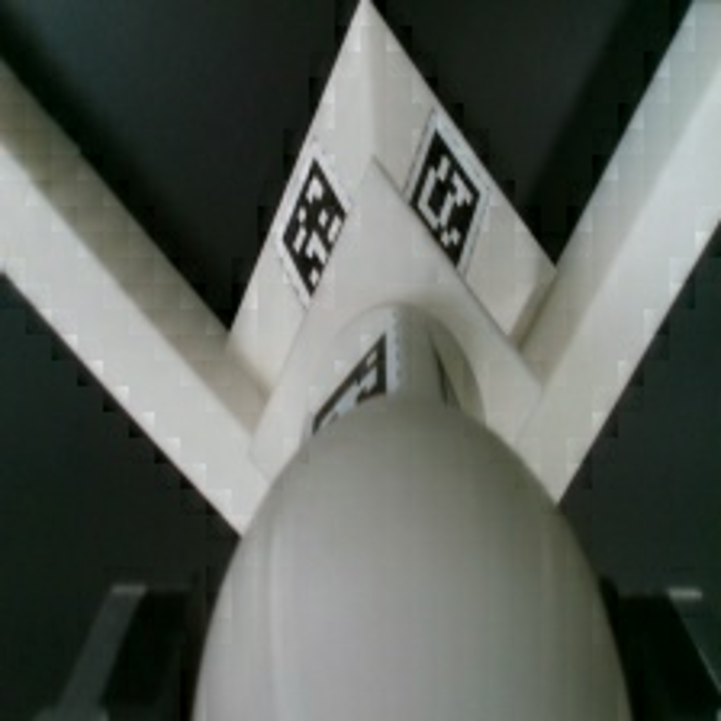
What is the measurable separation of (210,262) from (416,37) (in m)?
0.088

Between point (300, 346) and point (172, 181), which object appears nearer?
point (300, 346)

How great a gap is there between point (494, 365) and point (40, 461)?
0.184 metres

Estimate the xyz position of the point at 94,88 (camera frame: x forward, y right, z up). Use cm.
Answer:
(17.9, -9.5, 5.2)

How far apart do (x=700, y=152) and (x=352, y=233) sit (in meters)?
0.106

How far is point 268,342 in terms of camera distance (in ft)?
0.597

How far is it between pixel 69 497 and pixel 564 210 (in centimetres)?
20.6

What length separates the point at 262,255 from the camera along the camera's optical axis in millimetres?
181

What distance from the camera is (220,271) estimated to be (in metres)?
0.191

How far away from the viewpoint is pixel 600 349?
0.162 meters

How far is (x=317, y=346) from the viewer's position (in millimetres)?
129

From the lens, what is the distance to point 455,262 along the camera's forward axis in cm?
16.5

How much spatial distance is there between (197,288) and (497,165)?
11.3 centimetres

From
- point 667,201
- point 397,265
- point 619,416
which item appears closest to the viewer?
point 397,265

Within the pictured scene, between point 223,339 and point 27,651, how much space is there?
130 mm

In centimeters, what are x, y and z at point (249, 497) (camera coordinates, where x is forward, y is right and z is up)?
(17.5, -4.0, -2.8)

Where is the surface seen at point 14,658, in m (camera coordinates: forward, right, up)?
(0.226, -0.157, -0.076)

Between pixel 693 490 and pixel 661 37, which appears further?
pixel 693 490

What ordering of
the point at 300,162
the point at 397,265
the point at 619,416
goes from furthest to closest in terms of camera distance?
the point at 619,416
the point at 300,162
the point at 397,265

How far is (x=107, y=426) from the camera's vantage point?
204 millimetres

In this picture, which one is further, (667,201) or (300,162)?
(300,162)

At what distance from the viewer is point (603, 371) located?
0.537 ft

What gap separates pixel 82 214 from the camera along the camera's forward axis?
165mm
